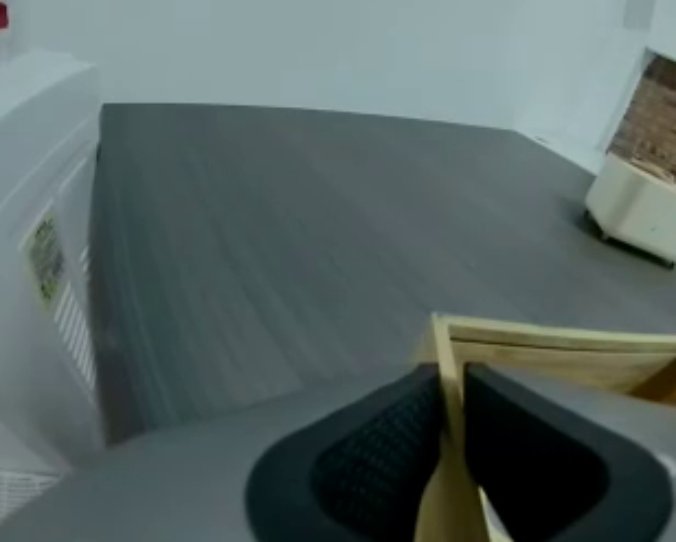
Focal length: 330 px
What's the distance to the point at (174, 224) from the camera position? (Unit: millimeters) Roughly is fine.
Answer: 268
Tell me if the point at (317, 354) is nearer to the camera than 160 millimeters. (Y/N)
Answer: N
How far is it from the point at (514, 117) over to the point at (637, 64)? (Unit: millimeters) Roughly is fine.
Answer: 997
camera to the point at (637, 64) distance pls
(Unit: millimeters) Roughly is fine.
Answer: 1003
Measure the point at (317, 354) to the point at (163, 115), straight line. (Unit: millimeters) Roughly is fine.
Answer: 399
